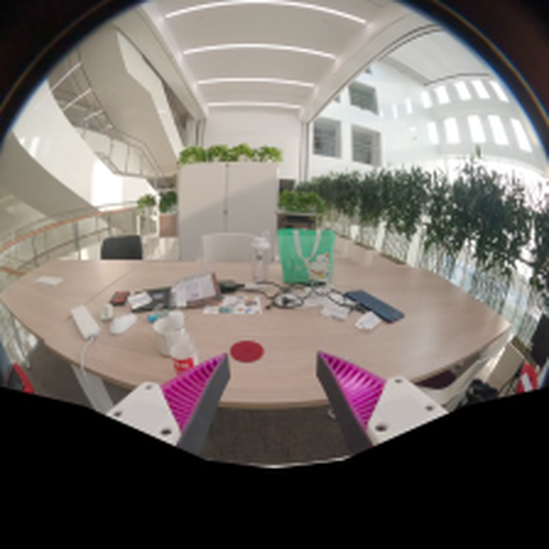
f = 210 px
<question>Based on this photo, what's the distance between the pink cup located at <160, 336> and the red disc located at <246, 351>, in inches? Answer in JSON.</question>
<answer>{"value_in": 9}</answer>
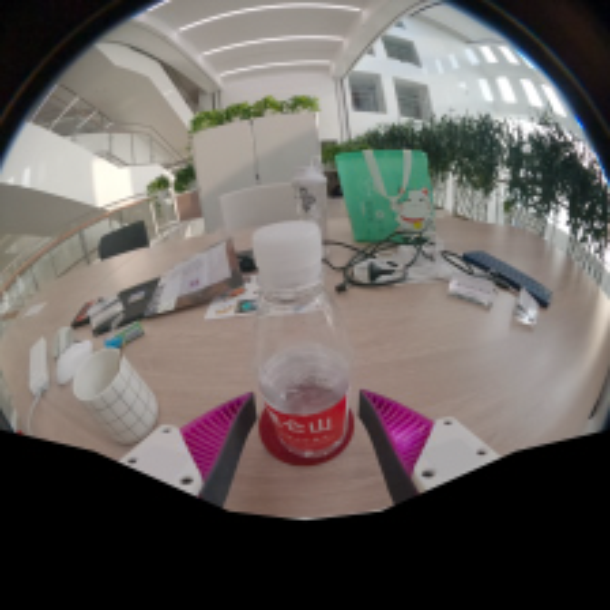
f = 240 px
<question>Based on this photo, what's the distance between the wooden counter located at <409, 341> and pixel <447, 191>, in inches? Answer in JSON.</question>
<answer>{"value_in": 126}</answer>
